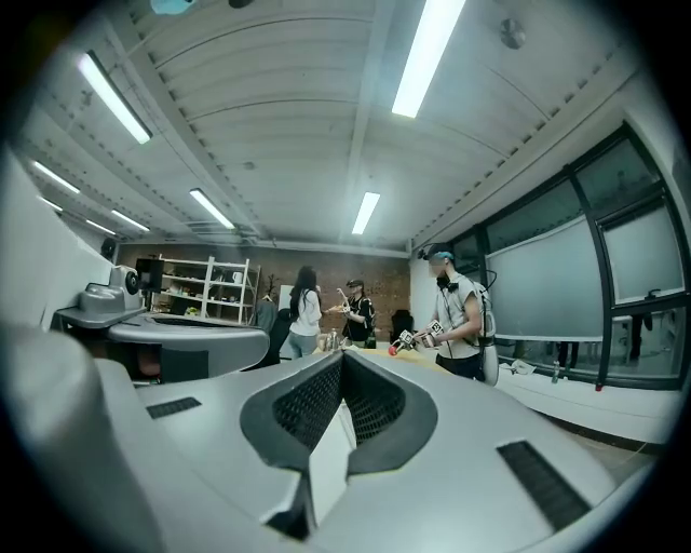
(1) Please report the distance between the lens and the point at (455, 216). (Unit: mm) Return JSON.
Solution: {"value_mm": 2370}
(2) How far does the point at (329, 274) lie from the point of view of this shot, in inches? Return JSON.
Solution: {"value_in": 154.0}
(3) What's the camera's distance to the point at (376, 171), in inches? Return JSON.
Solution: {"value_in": 75.1}
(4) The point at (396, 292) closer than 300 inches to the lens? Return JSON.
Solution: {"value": true}
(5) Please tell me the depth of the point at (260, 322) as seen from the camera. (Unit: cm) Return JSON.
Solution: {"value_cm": 301.3}
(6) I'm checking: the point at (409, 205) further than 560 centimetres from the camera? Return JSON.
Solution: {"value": false}
